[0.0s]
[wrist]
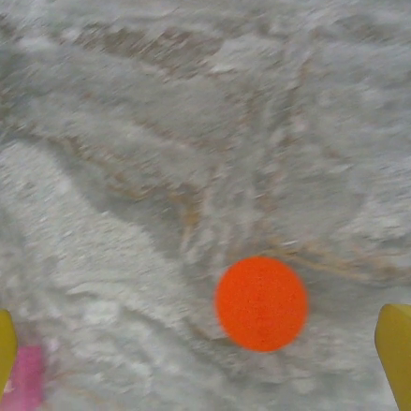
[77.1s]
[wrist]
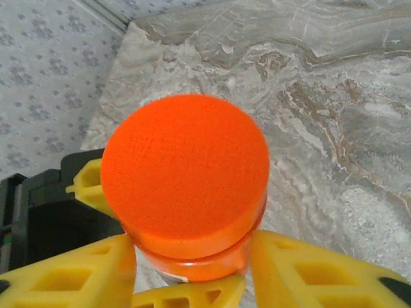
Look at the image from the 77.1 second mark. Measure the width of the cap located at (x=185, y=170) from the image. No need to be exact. Somewhere near 46 mm.
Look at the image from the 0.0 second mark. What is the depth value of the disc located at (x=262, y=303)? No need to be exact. Maybe 198 mm.
